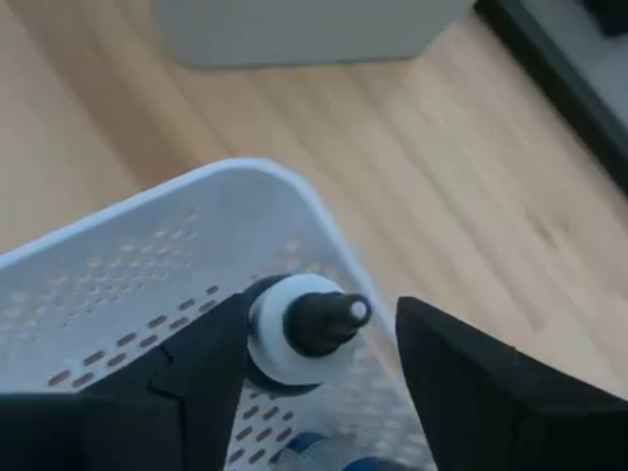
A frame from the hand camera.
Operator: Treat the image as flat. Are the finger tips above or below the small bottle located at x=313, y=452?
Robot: above
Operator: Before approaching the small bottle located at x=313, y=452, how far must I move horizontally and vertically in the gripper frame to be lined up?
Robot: left by 0.1 cm, down by 9.2 cm
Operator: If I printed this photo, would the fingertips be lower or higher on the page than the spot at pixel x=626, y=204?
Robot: lower
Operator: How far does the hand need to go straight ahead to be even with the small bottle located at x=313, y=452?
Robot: 4.0 cm
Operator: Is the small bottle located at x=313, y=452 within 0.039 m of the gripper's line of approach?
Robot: no
